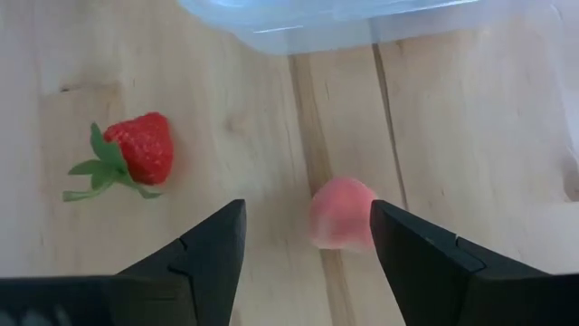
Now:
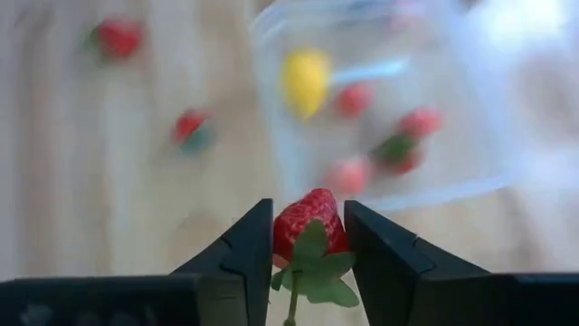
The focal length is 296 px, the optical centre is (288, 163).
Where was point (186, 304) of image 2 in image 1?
on the gripper
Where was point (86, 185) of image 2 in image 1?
out of view
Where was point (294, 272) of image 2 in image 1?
moved
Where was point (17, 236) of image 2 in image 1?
out of view
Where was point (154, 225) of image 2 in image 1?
[17, 96]
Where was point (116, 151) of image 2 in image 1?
out of view
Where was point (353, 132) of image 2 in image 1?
out of view
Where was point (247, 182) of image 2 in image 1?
[165, 31]
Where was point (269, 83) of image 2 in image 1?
out of view
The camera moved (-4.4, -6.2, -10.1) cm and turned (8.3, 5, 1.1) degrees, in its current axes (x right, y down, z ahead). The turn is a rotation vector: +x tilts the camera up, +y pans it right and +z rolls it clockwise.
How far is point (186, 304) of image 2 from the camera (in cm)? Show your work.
Same point in image 1: it moves with the camera, so can't triangulate
Estimated depth ≈ 3.5 cm
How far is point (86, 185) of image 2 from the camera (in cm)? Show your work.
Same point in image 1: out of view, so can't triangulate
Estimated depth ≈ 25.0 cm
